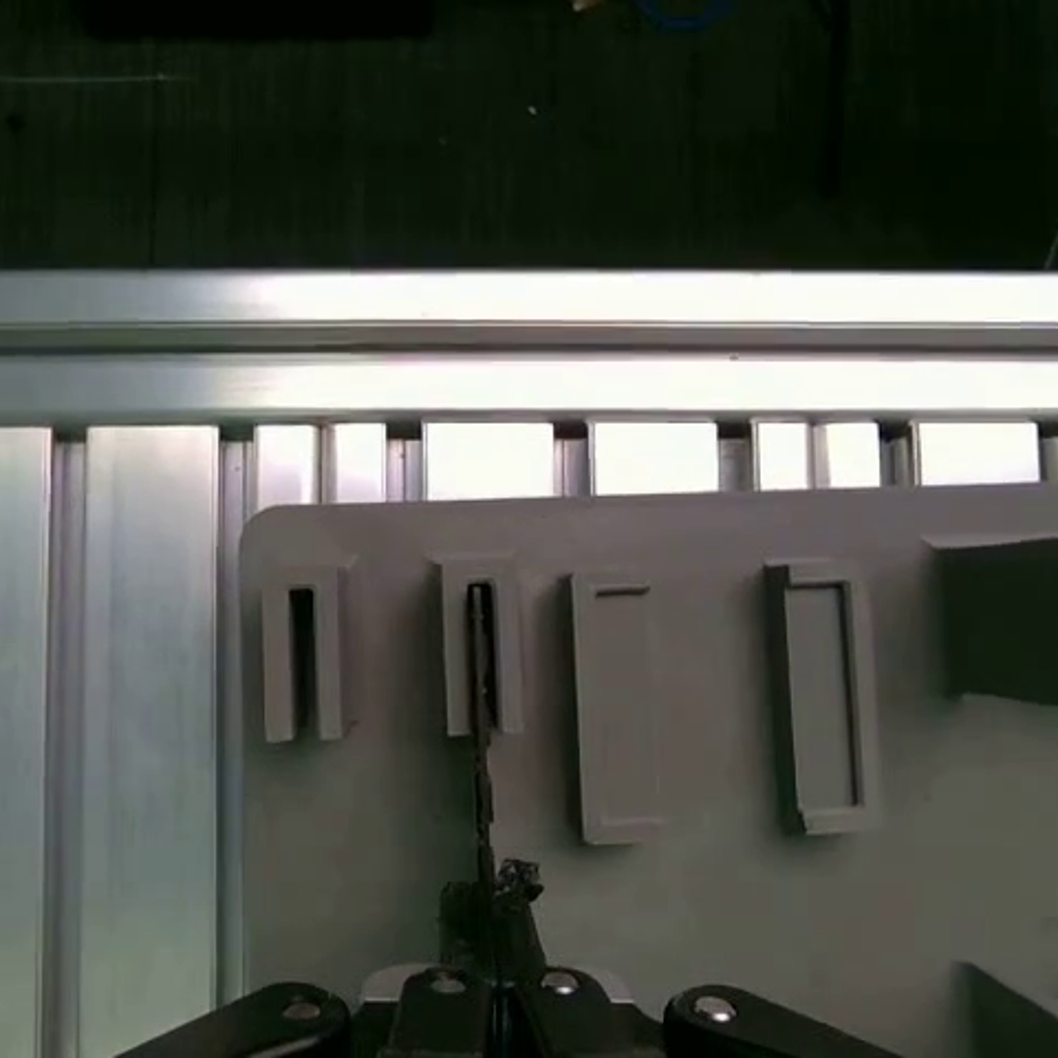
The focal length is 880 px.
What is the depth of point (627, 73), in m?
1.053
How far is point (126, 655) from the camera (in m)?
0.202
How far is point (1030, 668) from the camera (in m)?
0.173
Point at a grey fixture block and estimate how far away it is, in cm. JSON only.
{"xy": [1034, 605], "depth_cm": 17.2}
